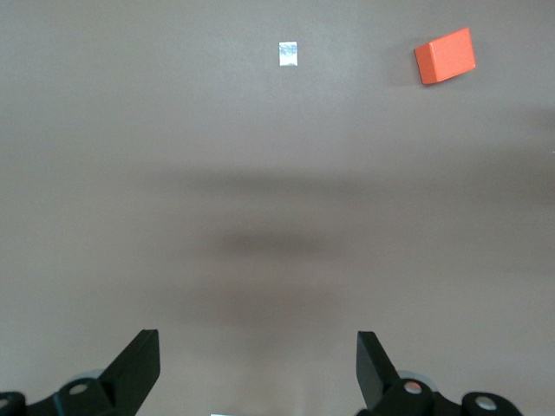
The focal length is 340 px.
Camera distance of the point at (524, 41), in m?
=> 0.45
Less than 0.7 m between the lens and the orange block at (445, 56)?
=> yes
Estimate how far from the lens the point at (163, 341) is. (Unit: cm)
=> 59
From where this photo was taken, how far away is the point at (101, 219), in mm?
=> 525
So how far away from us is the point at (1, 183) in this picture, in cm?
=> 51
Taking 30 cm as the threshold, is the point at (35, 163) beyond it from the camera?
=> yes
